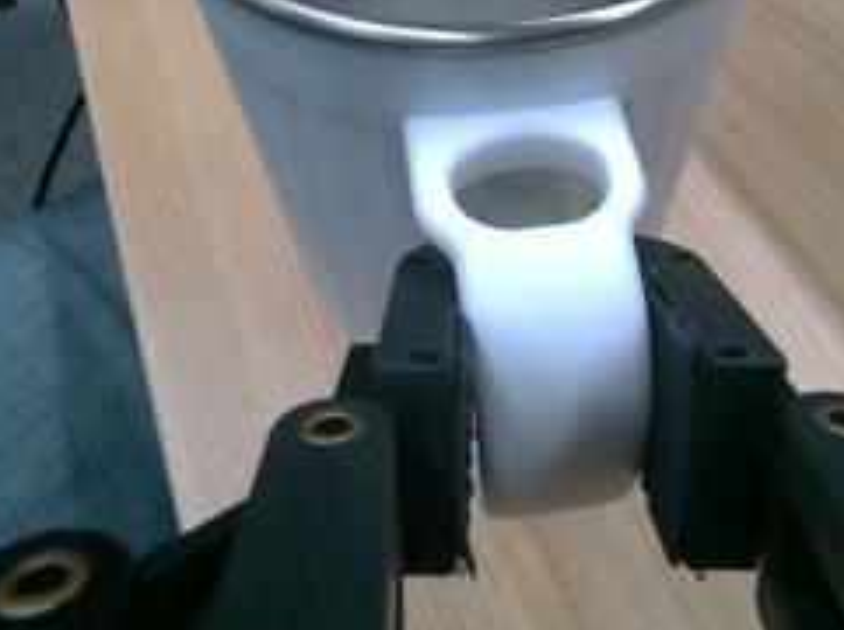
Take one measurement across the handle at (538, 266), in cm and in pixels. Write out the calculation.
True span: about 4.4 cm
Edge pixels: (517, 113), (573, 504)
Span in pixels = sqrt((573 - 517)^2 + (504 - 113)^2) = 395 px
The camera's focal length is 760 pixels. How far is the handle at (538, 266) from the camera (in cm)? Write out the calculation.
Distance from the camera = focal length * true span / span in pixels = 760 * 4.4 / 395 = 8.5 cm
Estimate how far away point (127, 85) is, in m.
0.23
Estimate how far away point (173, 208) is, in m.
0.20
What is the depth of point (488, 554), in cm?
14.7
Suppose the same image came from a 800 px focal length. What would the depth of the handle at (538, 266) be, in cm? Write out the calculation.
Distance from the camera = focal length * true span / span in pixels = 800 * 4.4 / 395 = 8.9 cm
